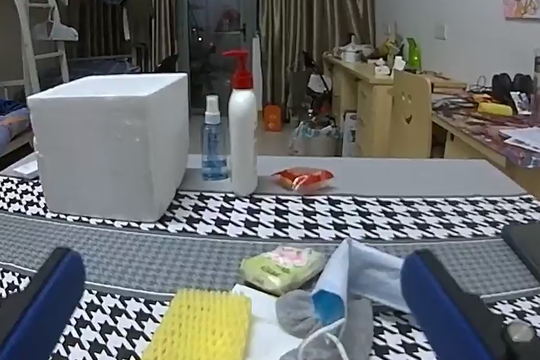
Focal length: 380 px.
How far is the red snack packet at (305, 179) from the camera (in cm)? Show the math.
Actual size ≈ 8.8 cm
Edge pixels: (273, 177), (330, 181)
Apparent size = √((330 - 273)² + (181 - 177)²) = 57 px
Distance from the camera = focal length · actual size / apparent size = 380 · 8.8 / 57 = 58.7 cm
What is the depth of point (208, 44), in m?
4.151
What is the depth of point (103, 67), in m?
3.618
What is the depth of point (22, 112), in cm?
190.9
